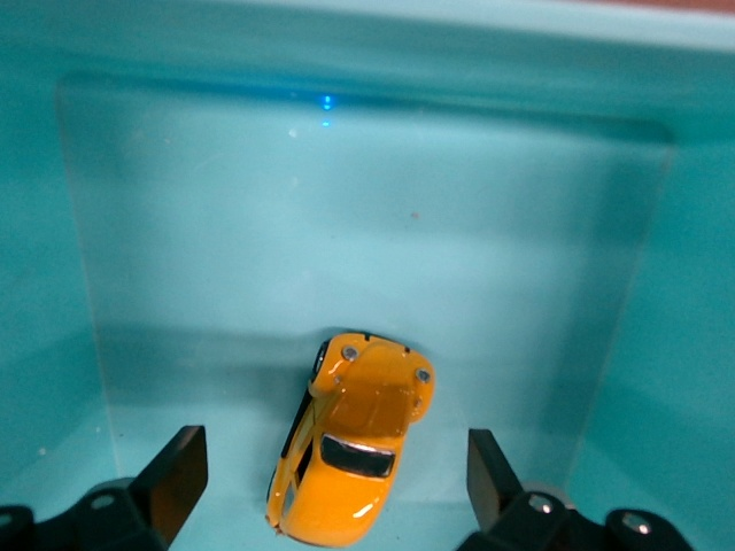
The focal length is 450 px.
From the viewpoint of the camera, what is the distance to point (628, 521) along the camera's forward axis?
3.78 inches

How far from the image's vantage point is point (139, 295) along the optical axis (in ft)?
0.576

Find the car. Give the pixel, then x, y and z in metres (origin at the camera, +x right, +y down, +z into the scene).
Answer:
(350, 454), at (-0.007, 0.066, 0.165)

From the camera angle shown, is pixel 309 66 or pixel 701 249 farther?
pixel 701 249

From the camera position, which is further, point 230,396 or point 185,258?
point 230,396

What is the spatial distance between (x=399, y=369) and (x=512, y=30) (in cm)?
13.2

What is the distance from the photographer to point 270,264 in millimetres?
174

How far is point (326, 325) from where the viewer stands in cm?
18.5

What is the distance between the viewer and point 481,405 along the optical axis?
20.5 cm

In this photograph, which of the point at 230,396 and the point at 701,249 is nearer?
the point at 701,249

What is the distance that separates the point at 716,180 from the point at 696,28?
10.4 cm

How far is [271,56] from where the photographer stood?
11.5 centimetres

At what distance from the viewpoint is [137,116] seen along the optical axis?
0.500 ft

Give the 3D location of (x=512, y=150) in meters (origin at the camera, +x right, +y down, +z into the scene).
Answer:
(0.053, -0.047, 0.164)

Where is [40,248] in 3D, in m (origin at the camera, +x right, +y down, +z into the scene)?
(-0.115, -0.010, 0.154)

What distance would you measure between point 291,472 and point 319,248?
9.3 centimetres

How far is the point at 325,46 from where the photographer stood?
102mm

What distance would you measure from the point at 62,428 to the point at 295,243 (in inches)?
4.66
